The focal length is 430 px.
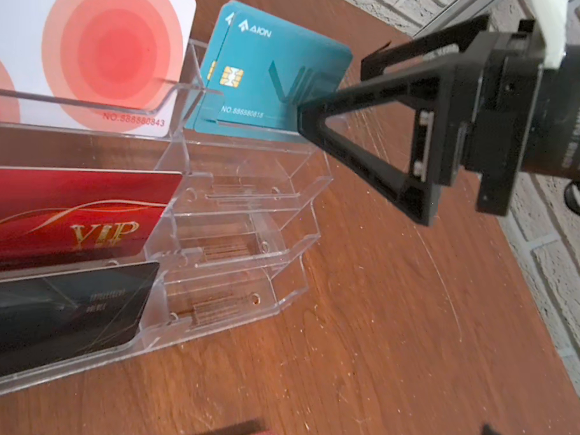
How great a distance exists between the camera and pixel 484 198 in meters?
0.193

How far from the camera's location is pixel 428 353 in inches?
15.33

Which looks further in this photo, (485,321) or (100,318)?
(485,321)

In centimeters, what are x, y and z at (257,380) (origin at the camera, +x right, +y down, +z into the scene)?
(-2.0, 9.0, 25.3)

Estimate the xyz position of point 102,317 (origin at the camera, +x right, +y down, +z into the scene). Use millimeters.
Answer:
(-80, 40, 176)

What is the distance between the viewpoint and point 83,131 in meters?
0.156

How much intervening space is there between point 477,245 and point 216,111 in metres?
0.462

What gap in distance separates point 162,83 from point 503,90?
135mm

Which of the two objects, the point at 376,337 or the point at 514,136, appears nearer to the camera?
the point at 514,136

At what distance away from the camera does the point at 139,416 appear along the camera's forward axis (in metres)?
0.199

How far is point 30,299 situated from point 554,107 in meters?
0.218

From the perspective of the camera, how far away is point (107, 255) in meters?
0.188

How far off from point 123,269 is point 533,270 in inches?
26.29

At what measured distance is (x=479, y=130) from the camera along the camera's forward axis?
0.179m

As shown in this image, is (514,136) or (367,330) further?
(367,330)

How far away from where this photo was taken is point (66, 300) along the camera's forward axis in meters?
0.157

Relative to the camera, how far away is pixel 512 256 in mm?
635

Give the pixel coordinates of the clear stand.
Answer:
(233, 236)
